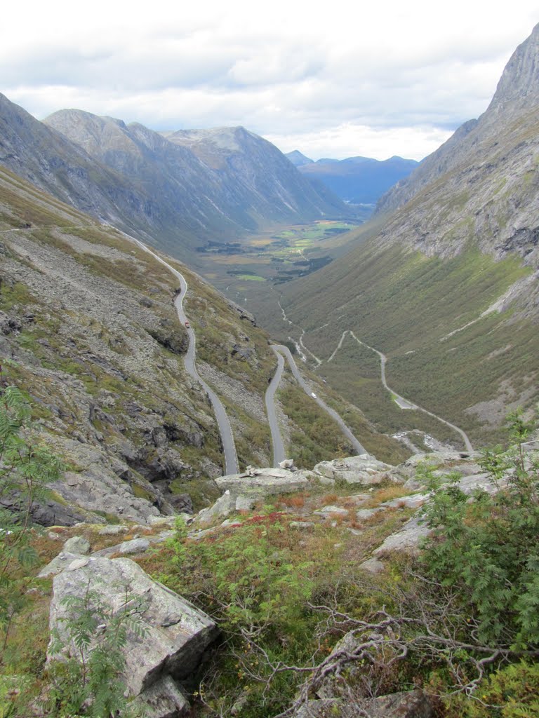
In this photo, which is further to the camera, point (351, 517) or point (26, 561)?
point (351, 517)

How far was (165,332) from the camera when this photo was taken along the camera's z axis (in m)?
73.1

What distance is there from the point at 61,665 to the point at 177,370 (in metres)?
58.6

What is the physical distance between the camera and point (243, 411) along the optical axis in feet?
220

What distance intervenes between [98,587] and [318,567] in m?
5.44

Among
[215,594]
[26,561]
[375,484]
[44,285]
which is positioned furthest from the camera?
[44,285]

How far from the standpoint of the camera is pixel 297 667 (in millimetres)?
7195

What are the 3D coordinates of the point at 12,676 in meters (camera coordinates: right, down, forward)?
(-4.15, 5.13, 7.01)

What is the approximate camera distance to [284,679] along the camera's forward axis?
7684 millimetres

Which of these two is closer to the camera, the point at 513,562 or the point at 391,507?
the point at 513,562

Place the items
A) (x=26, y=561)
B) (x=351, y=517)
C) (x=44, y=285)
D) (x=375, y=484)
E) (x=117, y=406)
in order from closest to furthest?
(x=26, y=561), (x=351, y=517), (x=375, y=484), (x=117, y=406), (x=44, y=285)

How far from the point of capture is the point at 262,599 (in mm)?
9531

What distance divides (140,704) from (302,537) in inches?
318

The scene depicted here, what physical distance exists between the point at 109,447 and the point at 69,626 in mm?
30344

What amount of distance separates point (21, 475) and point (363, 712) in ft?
21.8

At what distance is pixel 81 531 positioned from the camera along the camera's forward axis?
19203 mm

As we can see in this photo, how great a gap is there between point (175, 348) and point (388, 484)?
55.1m

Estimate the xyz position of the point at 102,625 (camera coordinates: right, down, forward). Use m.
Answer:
(-3.08, 4.93, 8.02)

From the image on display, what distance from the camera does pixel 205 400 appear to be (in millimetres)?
62406

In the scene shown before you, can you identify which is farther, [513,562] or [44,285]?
[44,285]

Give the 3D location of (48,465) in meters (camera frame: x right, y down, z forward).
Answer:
(-3.92, 1.89, 7.71)

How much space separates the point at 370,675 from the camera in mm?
7105

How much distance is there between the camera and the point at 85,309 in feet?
208
